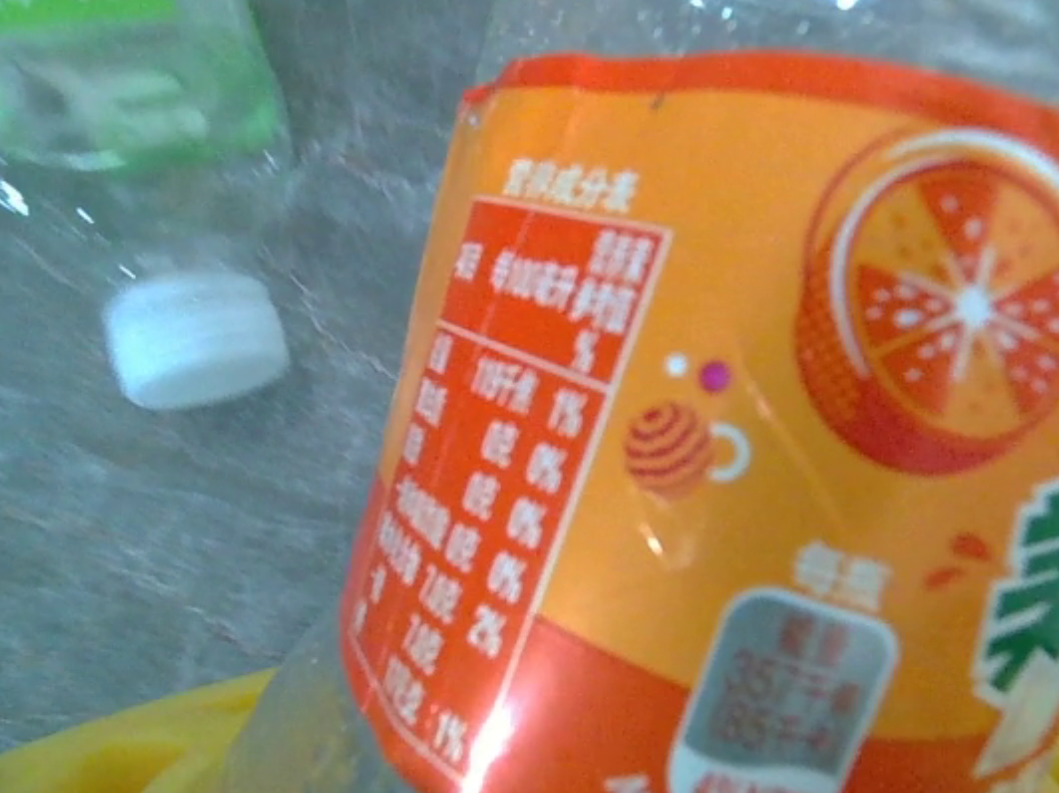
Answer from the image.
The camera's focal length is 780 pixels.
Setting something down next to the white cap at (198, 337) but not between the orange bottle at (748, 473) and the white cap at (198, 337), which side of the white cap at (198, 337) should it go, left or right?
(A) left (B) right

A

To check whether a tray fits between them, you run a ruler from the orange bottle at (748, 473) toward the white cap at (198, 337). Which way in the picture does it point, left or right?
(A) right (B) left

B

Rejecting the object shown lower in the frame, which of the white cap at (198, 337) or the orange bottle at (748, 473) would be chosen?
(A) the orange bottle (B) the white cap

B

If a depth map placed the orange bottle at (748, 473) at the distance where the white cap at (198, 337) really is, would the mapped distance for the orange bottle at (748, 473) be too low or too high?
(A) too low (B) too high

B

